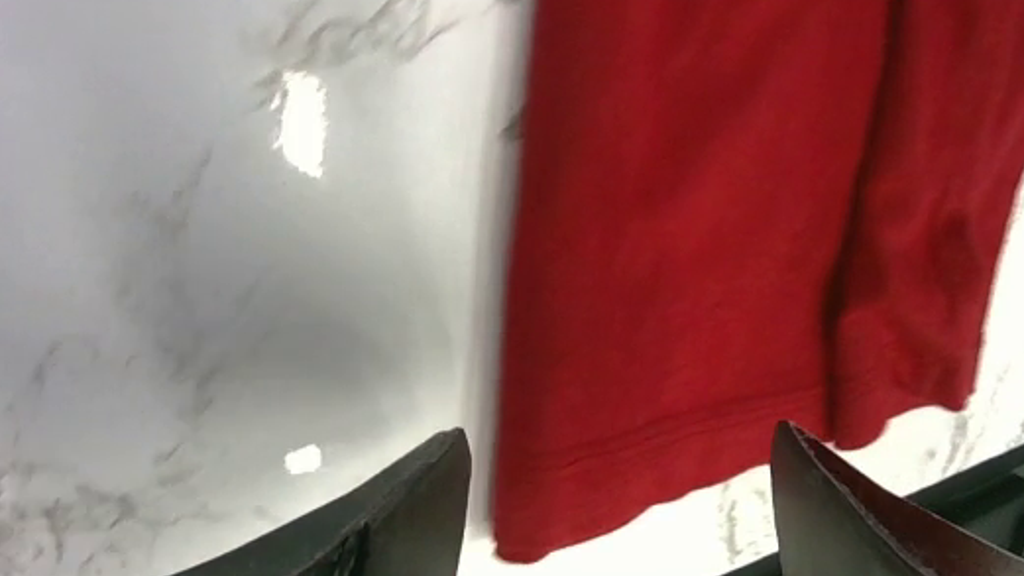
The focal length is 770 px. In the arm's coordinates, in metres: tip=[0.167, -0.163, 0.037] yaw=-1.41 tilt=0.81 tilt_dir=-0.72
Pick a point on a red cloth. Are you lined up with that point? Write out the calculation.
Red cloth: at (720, 18)
Spot straight below the gripper: (546, 403)
Offset right in the image: about 0.048 m
Offset up in the image: about 0.076 m
Image right, in the arm's axes = (cos(yaw), sin(yaw)) = (cos(-1.41), sin(-1.41)) = (0.160, -0.987)
Image up, in the arm's axes = (-sin(yaw), cos(yaw)) = (0.987, 0.160)
Move = offset right * image right + offset up * image up = 0.048 * (0.160, -0.987) + 0.076 * (0.987, 0.160) = (0.083, -0.035) m
New position = tip + move = (0.167, -0.163) + (0.083, -0.035) = (0.250, -0.198) m
Distance to move = sqrt(0.083^2 + (-0.035)^2) = 0.090 m
Lined up (within 0.02 m)? 0.090 >= 0.02, so no
